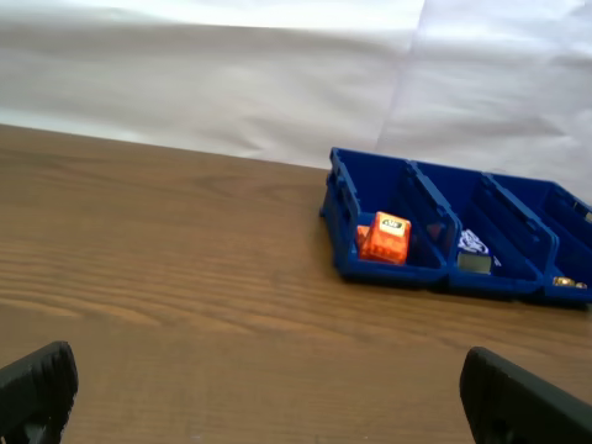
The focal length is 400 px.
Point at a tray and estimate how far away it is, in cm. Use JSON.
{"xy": [565, 212], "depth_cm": 47.5}
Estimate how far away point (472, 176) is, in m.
0.49
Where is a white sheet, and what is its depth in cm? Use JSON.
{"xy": [246, 62], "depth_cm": 53.5}
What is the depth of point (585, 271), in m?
0.44
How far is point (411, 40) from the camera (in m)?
0.52
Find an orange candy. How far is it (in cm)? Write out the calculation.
Location: (385, 237)
Opposite edges: (368, 234), (408, 241)
Size in the image = √((408 − 368)² + (241 − 234)²) = 41 px
Actual size ≈ 4.0 cm
Depth = focal length × actual size ÷ size in the image = 400 × 4.0 ÷ 41 = 39.0 cm
